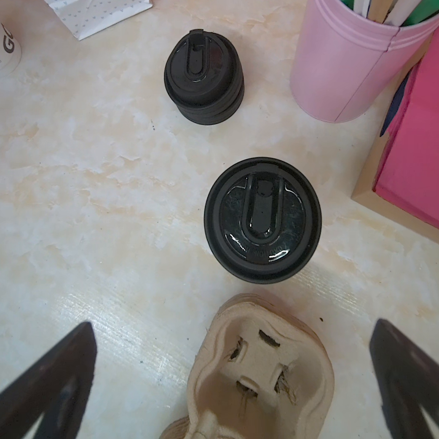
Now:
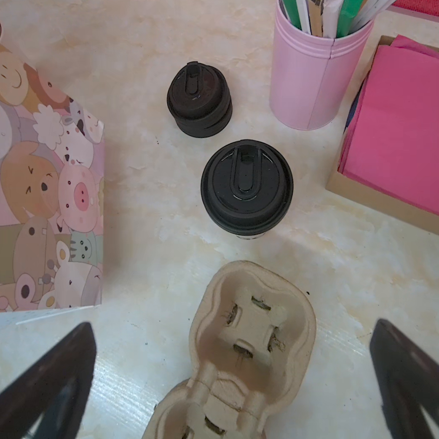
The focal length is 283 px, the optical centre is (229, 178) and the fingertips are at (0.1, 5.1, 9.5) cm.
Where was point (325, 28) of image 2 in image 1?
[392, 14]
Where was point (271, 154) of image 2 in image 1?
[295, 183]
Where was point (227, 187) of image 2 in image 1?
[237, 226]
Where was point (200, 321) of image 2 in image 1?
[200, 370]
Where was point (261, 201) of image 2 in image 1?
[280, 249]
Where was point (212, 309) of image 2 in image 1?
[214, 357]
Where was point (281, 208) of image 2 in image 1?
[304, 254]
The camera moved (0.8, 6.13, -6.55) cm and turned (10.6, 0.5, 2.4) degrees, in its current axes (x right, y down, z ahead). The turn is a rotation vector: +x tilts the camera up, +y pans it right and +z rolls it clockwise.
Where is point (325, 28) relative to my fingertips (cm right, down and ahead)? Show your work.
In image 1: (392, 14)
Lens distortion: small
Corrected for the turn = (392, 14) rotated by (-10.6, -0.5, -2.4) degrees = (370, 73)
Shift in x = 370 - 325 = 45 px
Pixels from centre = 370 - 229 = 141 px
Depth = (focal length · move right - pixels from centre · move ahead) / shift = (283 · 0.8 - 141 · (-6.55)) / 45 = (226.4 - (-923.55)) / 45 = 1149.95 / 45 = 25.6 cm
Right of the camera ≈ 8.6 cm
Down from the camera ≈ -12.7 cm
Offset = (right, down, depth) - fingertips = (8.6, -12.7, 25.6) - (0.1, 5.1, 9.5) = (8.5, -17.8, 16.1) cm
Between the fingers? no
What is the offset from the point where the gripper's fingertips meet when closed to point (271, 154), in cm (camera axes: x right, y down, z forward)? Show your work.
In image 1: (295, 183)
Lens distortion: small
Corrected for the turn = (295, 183) rotated by (-10.6, -0.5, -2.4) degrees = (295, 233)
Shift in y = 233 - 154 = 79 px
Pixels from centre = 233 - 178 = 55 px
Depth = (focal length · move down - pixels from centre · move ahead) / shift = (283 · 6.13 - 55 · (-6.55)) / 79 = (1734.79 - (-360.25)) / 79 = 2095.04 / 79 = 26.5 cm
Right of the camera ≈ 4.0 cm
Down from the camera ≈ -2.1 cm
Offset = (right, down, depth) - fingertips = (4.0, -2.1, 26.5) - (0.1, 5.1, 9.5) = (3.9, -7.2, 17.0) cm
Between the fingers? no
